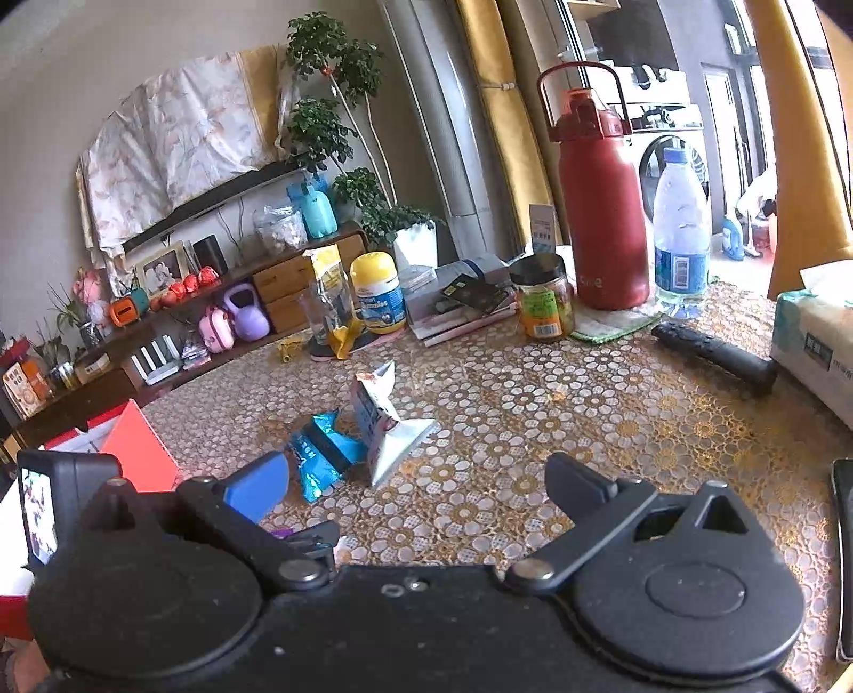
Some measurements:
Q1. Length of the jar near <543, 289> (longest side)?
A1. 3.7 in

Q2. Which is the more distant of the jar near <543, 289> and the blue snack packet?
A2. the jar

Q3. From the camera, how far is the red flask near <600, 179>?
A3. 14.3 in

